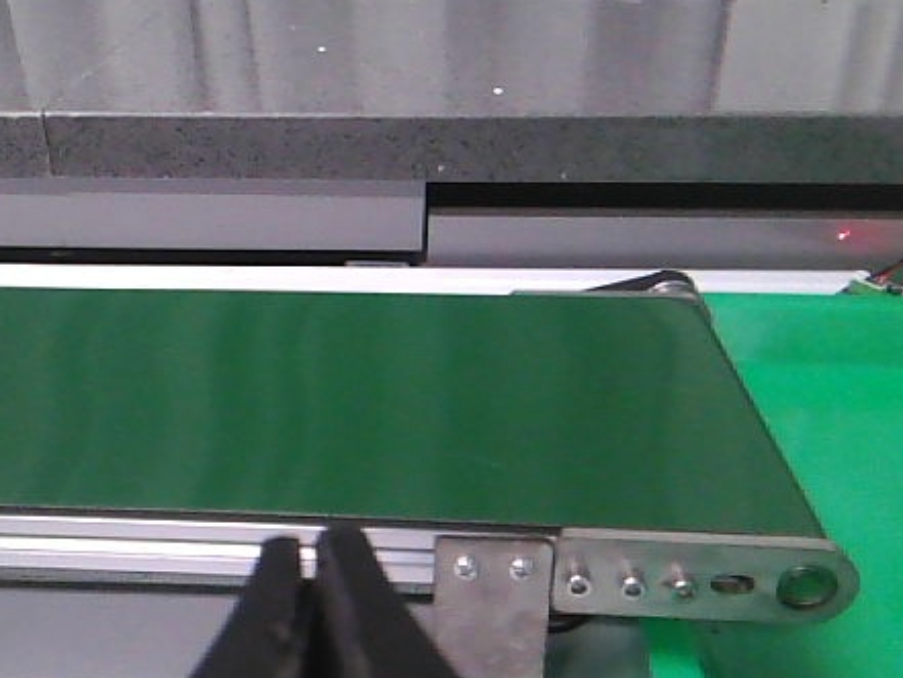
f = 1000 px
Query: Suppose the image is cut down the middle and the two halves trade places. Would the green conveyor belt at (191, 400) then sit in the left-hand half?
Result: no
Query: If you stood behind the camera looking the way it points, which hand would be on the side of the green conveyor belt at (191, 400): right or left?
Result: left
